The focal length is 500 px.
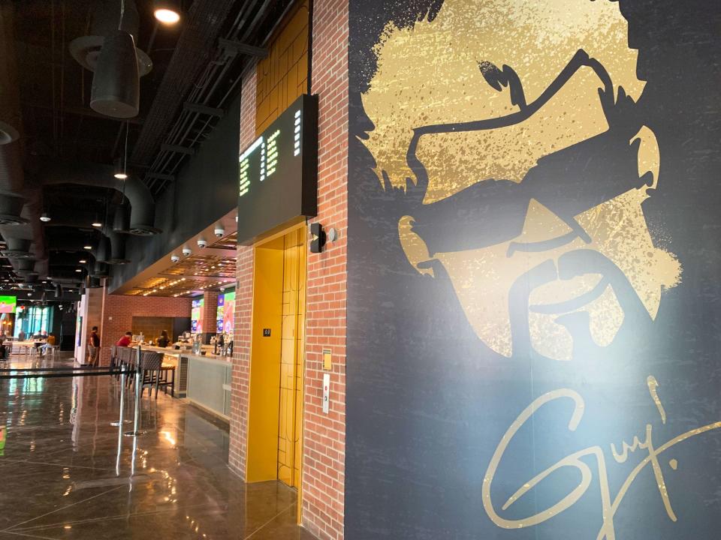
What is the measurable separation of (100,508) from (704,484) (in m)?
4.12

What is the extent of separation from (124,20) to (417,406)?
3793mm

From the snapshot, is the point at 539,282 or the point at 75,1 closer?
the point at 539,282

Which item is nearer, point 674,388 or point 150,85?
point 674,388

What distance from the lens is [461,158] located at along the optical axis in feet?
9.79

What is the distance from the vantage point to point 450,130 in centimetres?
304

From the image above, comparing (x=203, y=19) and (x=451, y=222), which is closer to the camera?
(x=451, y=222)

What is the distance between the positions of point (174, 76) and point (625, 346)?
16.8ft

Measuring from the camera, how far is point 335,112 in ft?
12.0

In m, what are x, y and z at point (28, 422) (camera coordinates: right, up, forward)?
(-5.05, -2.33, 7.58)

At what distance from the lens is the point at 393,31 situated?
10.9 ft

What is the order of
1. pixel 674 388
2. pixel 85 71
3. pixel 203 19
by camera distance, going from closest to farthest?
1. pixel 674 388
2. pixel 203 19
3. pixel 85 71

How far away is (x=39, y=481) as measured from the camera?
4652 millimetres

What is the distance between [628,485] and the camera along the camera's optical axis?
7.60 ft

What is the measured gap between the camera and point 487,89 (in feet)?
9.59

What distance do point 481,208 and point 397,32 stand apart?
4.49 ft

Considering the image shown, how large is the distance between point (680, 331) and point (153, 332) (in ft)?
76.8

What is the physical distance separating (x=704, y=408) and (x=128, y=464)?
5201mm

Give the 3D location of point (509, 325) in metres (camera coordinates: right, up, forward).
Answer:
(0.82, -0.30, 2.73)

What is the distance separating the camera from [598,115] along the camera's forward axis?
254 cm

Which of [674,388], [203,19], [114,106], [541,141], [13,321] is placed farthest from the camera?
[13,321]

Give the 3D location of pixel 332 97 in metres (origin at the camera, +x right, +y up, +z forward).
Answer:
(-0.21, 1.30, 3.74)

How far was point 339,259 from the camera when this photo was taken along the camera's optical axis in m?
3.45
